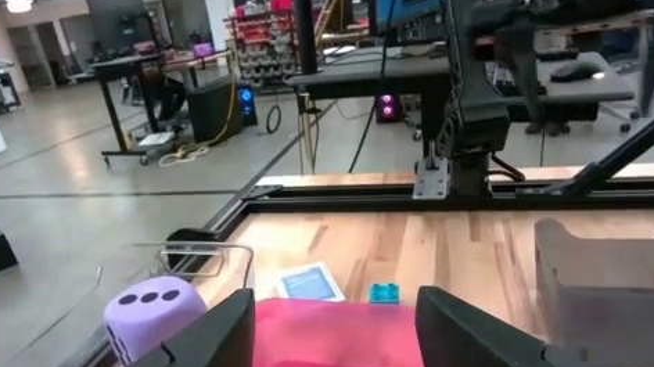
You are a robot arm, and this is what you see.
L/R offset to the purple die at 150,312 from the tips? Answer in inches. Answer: Probably 6 in to the left.
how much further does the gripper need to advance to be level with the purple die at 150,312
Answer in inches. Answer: Approx. 10 in.
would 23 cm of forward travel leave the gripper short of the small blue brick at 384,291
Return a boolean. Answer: true
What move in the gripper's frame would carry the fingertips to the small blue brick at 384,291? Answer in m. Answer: You'd move 0.08 m to the right, 0.18 m down and 0.34 m forward.
